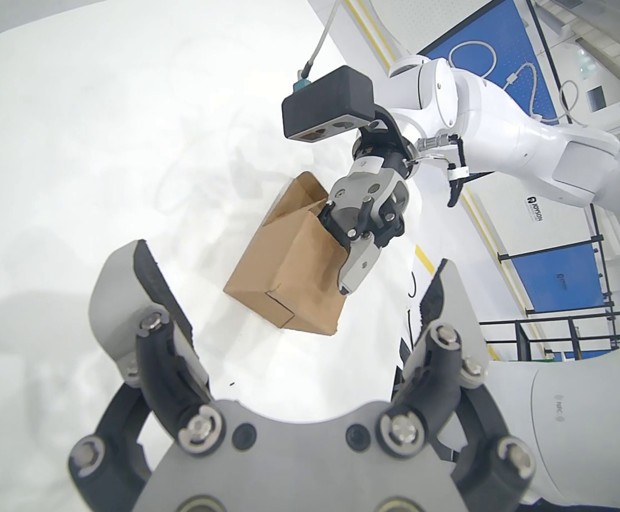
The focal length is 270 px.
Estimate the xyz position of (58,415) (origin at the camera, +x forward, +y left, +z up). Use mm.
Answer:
(153, 158, -100)

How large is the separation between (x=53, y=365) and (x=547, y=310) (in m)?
4.86

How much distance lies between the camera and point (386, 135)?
0.819ft

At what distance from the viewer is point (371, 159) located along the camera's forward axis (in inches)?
9.91

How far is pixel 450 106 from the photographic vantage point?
0.935ft

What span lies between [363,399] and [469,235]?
3142mm

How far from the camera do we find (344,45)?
1956 mm

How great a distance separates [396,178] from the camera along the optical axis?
0.764 feet

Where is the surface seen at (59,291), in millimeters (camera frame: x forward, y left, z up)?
(167, 168, -24)

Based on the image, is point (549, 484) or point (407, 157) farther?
point (549, 484)

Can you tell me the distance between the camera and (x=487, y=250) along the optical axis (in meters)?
3.30

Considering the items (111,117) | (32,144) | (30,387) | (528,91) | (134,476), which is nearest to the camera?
(134,476)

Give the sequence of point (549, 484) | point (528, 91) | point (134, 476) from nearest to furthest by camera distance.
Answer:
1. point (134, 476)
2. point (549, 484)
3. point (528, 91)

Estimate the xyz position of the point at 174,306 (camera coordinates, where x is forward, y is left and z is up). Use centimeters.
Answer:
(9.2, 4.8, -1.8)

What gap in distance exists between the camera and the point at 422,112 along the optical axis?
0.858 ft

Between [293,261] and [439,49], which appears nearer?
[293,261]

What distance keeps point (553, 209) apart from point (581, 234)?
18.09 inches

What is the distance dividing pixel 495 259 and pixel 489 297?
2.587 feet

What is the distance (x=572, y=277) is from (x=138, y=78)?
446.3 cm

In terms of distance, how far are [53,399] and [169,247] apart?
12.8 cm

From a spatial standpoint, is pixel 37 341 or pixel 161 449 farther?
pixel 161 449

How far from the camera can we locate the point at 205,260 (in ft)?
0.81

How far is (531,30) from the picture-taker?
1.94 metres
